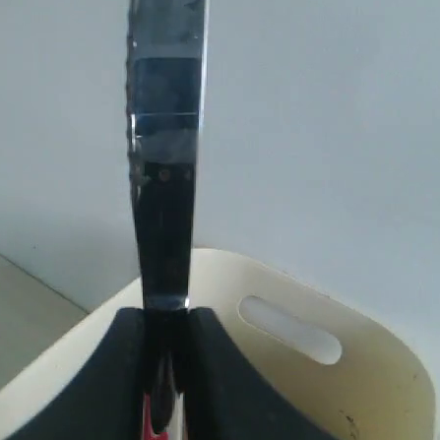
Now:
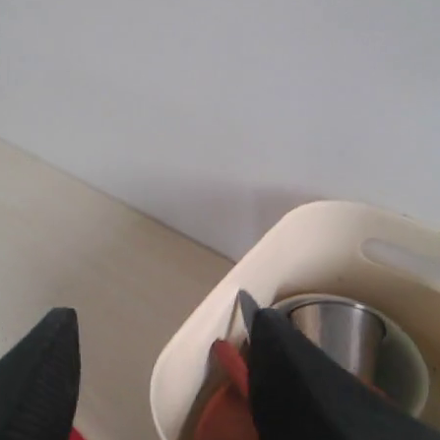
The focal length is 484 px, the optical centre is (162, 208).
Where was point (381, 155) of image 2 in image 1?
[268, 203]
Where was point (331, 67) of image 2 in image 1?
[227, 103]
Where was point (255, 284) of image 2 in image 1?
hidden
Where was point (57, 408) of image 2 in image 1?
on the gripper
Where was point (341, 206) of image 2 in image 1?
[223, 256]
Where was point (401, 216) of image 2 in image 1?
[282, 272]
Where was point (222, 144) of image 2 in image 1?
[105, 179]
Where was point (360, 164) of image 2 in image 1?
[247, 212]
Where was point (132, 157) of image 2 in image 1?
[0, 188]
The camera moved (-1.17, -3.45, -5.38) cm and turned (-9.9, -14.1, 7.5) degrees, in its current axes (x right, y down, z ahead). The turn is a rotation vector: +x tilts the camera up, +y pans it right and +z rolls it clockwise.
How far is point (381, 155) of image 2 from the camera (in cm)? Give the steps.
Match in image 1: (268, 203)
Lens distortion: small
Corrected for the turn = (268, 203) rotated by (9.9, 14.1, -7.5) degrees = (399, 90)
Parallax in y = 90 - 155 = -65 px
Pixels from centre = 90 - 208 = -118 px
Depth = (focal length * move down - pixels from centre * move ahead) / parallax = (484 * (-3.45) - (-118) * (-5.38)) / (-65) = (-1669.8 - 634.84) / (-65) = -2304.64 / (-65) = 35.5 cm
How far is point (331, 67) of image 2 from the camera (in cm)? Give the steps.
Match in image 1: (227, 103)
Lens distortion: small
Corrected for the turn = (227, 103) rotated by (9.9, 14.1, -7.5) degrees = (340, -17)
Parallax in y = -17 - 67 = -84 px
Pixels from centre = -17 - 208 = -225 px
Depth = (focal length * move down - pixels from centre * move ahead) / parallax = (484 * (-3.45) - (-225) * (-5.38)) / (-84) = (-1669.8 - 1210.5) / (-84) = -2880.3 / (-84) = 34.3 cm
